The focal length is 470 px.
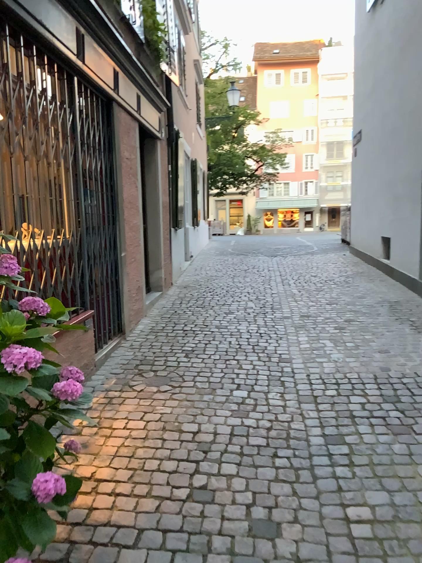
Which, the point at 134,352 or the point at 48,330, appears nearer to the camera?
the point at 48,330

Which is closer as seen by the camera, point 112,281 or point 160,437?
point 160,437

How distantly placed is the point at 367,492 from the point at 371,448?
367 millimetres

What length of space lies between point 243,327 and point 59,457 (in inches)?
129

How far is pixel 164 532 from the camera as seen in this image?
5.96ft

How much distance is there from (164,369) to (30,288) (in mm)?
1283

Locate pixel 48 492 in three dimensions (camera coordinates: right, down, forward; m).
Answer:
(-0.40, 0.54, 1.16)

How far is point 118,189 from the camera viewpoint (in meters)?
4.20

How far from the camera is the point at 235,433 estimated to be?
2592mm

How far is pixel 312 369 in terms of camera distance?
3.51 metres

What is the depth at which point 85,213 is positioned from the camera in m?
3.52

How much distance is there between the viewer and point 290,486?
213 cm

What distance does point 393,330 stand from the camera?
14.3 feet

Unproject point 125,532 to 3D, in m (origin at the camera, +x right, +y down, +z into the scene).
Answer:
(-0.33, 1.00, 1.81)

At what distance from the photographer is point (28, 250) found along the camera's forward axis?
8.70ft

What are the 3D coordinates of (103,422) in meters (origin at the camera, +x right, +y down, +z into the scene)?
(-0.61, 0.84, 2.68)

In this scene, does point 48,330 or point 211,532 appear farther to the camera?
point 211,532

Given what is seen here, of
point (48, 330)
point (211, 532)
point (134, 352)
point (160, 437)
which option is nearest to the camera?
point (48, 330)

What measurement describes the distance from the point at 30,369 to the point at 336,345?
3092mm

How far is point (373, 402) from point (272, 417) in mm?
657

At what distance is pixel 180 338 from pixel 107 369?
3.21 feet

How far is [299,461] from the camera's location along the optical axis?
2316mm

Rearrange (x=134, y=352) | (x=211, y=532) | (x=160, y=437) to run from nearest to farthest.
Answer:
(x=211, y=532) < (x=160, y=437) < (x=134, y=352)
